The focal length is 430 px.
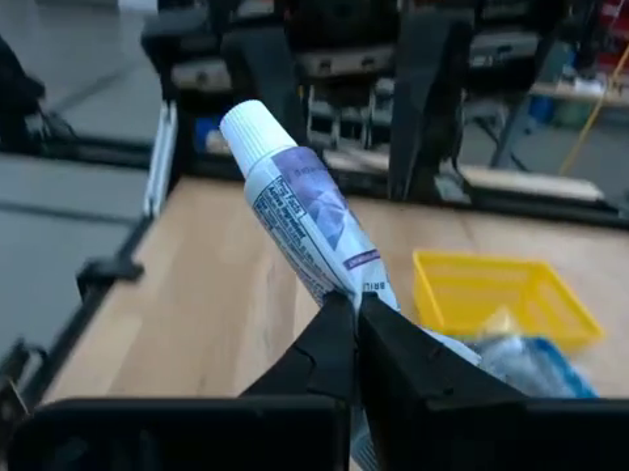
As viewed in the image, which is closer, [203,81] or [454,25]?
[454,25]

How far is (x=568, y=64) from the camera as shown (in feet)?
7.629

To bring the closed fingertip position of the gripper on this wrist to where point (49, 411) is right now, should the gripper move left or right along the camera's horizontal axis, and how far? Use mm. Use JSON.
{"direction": "left", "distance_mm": 31}

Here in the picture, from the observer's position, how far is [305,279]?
110mm

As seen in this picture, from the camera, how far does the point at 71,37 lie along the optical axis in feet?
15.195

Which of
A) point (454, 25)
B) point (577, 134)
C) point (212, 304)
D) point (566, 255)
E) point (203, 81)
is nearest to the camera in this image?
point (454, 25)

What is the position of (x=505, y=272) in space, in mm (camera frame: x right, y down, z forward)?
(203, 40, 452)

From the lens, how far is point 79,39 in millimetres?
4574

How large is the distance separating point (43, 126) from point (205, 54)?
0.567 metres

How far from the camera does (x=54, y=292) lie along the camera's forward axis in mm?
1555

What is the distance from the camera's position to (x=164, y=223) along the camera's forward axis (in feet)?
1.725

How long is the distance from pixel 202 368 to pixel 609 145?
15.711 ft

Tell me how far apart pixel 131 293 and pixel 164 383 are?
11.7cm

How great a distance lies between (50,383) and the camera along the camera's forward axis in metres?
0.322

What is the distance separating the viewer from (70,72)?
365.2 cm

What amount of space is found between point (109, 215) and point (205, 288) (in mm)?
1814

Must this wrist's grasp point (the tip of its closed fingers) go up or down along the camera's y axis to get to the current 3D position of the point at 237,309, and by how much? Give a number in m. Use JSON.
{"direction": "down", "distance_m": 0.054}

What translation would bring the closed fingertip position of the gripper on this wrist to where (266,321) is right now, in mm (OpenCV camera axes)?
(-55, 64, 302)

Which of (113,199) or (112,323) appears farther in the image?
(113,199)

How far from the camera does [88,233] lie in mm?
1881

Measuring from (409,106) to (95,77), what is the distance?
4164mm

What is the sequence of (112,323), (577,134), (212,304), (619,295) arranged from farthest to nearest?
(577,134) > (619,295) > (212,304) > (112,323)

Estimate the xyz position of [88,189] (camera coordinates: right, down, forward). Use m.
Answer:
(-1.187, -0.244, 2.198)

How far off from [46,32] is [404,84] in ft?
19.077

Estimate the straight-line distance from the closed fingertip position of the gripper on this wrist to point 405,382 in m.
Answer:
0.045

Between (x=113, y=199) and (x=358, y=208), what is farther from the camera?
(x=113, y=199)

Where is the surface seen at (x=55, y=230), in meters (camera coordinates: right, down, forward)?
(-1.158, -0.020, 1.867)
